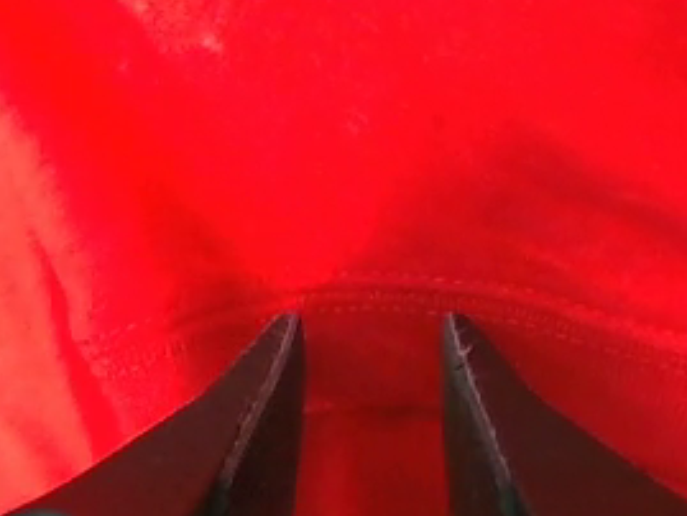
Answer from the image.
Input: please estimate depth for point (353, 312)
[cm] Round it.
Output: The camera is 15 cm from point (353, 312).
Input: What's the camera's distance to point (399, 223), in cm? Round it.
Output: Its depth is about 15 cm.
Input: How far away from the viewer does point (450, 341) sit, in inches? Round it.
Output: Maybe 5 in.
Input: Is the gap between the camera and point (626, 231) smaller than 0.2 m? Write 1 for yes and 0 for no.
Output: 1
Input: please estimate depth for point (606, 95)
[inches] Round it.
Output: Close to 5 in.
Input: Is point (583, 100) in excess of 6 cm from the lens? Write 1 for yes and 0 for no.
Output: 1
